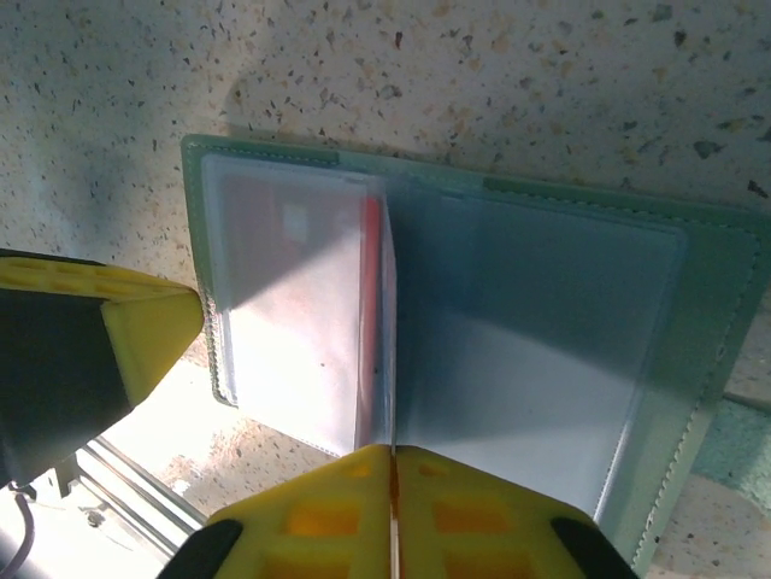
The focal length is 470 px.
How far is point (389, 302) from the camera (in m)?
0.12
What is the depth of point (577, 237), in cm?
10.5
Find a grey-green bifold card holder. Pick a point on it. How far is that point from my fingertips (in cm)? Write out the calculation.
Where the fingertips would meet: pixel (394, 469), depth ~ 9.3 cm
Grey-green bifold card holder: pixel (566, 322), depth ~ 11.1 cm
Forward = object depth - fingertip depth = 11.1 - 9.3 = 1.8 cm
Right of the fingertips ~ 4.1 cm
Down from the fingertips ~ -2.8 cm
Straight-line distance = sqrt(forward**2 + right**2 + down**2) = sqrt(1.8**2 + 4.1**2 + (-2.8)**2) = 5.3 cm
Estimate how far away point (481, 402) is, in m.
0.13
